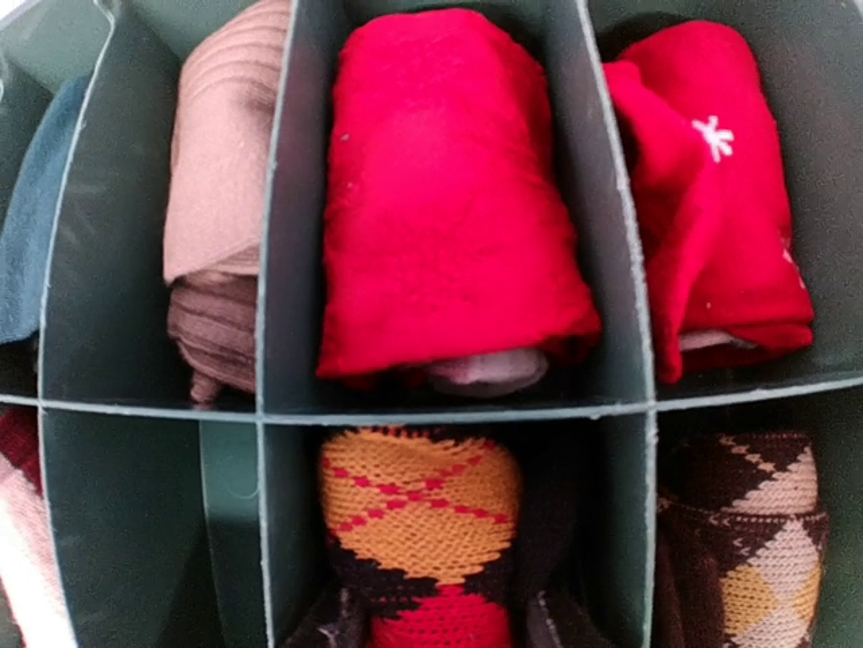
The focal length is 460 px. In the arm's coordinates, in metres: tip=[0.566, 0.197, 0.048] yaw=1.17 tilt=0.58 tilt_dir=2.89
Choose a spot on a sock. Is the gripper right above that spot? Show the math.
Sock: at (421, 502)
Where the gripper would land: (444, 567)
Offset right in the picture ≈ -0.001 m
Offset up in the picture ≈ 0.021 m
Picture right, in the arm's axes = (cos(yaw), sin(yaw)) = (cos(1.17), sin(1.17)) = (0.390, 0.921)
Picture up, in the arm's axes = (-sin(yaw), cos(yaw)) = (-0.921, 0.390)
Move = offset right * picture right + offset up * picture up = -0.001 * (0.390, 0.921) + 0.021 * (-0.921, 0.390) = (-0.020, 0.007) m
Goal = tip + move = (0.566, 0.197) + (-0.020, 0.007) = (0.546, 0.204) m
Distance to move = sqrt((-0.020)^2 + 0.007^2) = 0.021 m
Lined up (within 0.02 m)? 0.021 >= 0.02, so no
